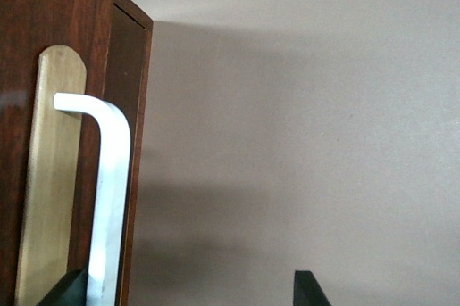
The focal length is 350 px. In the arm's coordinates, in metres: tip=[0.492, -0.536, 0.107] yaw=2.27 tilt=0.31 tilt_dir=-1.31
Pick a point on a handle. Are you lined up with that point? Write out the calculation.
Handle: at (110, 190)
Spot straight below the gripper: (242, 241)
Gap right in the image ≈ -0.018 m
Gap up in the image ≈ 0.049 m
Image right, in the arm's axes = (cos(yaw), sin(yaw)) = (cos(2.27), sin(2.27)) = (-0.644, 0.765)
Image up, in the arm's axes = (-sin(yaw), cos(yaw)) = (-0.765, -0.644)
Move = gap right × image right + gap up × image up = -0.018 × (-0.644, 0.765) + 0.049 × (-0.765, -0.644) = (-0.026, -0.045) m
Goal = tip + move = (0.492, -0.536) + (-0.026, -0.045) = (0.466, -0.581) m
Distance to move = √((-0.026)² + (-0.045)²) = 0.052 m
Lined up (within 0.02 m)? 0.052 ≥ 0.02, so no
